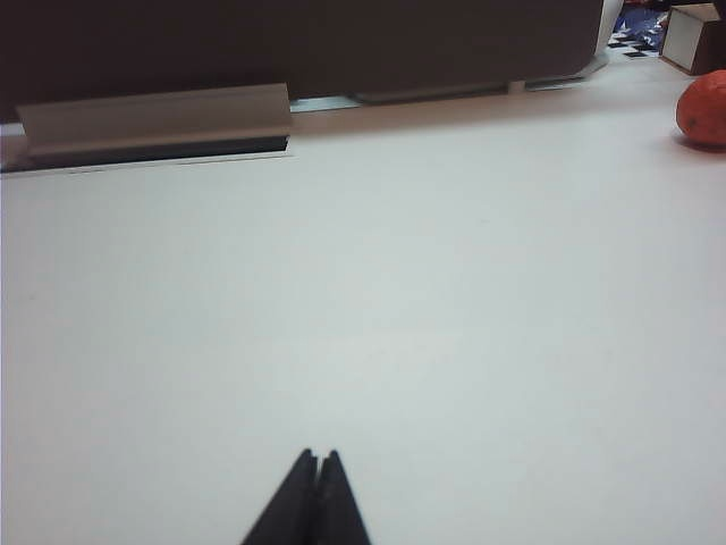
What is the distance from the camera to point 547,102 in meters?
0.71

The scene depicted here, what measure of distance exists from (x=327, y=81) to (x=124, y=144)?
28.8cm

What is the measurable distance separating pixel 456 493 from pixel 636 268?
24.2 centimetres

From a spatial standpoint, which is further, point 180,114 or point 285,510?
point 180,114

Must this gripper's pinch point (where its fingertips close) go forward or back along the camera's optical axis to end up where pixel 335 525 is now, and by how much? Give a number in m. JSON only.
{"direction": "back", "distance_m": 0.017}

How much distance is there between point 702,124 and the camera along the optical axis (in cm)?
54.8

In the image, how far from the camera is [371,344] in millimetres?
355

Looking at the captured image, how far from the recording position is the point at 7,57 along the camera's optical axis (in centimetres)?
67.7

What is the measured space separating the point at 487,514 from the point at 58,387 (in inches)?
11.14

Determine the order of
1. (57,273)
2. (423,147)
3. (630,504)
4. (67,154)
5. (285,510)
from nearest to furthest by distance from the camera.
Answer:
(285,510), (630,504), (57,273), (423,147), (67,154)

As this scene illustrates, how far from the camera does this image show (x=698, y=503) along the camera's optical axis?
0.25 metres

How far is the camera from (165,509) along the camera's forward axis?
26.8cm

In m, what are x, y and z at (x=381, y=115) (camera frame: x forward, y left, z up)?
(0.720, -0.017, 0.217)

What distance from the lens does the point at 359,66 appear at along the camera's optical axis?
701mm

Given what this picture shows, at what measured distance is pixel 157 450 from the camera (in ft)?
0.98

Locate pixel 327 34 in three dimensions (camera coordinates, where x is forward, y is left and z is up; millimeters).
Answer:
(675, 55, 308)

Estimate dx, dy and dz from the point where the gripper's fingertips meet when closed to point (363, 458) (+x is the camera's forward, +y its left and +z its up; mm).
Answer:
(188, -6, -66)

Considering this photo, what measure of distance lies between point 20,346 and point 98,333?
0.182 feet

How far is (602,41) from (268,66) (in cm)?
50.7

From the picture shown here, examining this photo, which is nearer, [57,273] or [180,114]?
[57,273]

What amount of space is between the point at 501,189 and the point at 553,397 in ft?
0.88

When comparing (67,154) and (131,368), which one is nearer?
(131,368)

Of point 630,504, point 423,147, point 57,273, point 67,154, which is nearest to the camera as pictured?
point 630,504

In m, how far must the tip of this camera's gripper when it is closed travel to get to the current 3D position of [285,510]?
0.02

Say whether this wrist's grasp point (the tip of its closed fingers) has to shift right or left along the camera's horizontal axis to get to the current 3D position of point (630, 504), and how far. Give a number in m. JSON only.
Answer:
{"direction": "right", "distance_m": 0.136}

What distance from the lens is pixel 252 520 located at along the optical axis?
260 mm

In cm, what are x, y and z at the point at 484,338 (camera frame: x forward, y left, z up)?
(35.2, -7.9, -4.6)
